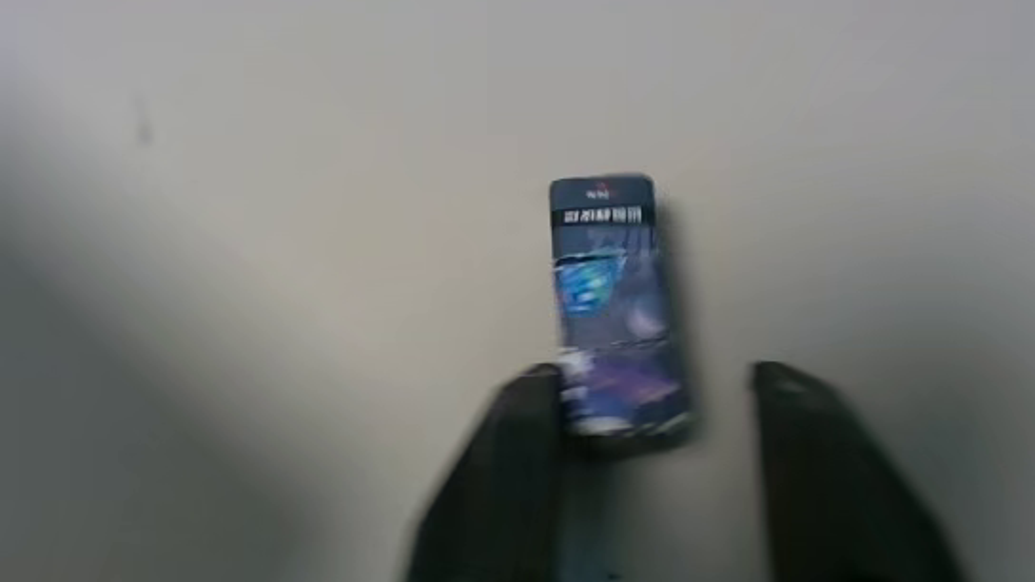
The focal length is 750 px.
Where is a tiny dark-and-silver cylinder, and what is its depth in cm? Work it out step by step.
Position in the image: (613, 301)
Edges: (607, 178), (634, 451)
Size in pixels = √((634 - 607)² + (451 - 178)²) = 274 px
Real size ≈ 4.0 cm
Depth = focal length × real size / size in pixels = 750 × 4.0 / 274 = 10.9 cm
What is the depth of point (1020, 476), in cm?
11.1
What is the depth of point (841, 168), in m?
0.121
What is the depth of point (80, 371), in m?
0.116
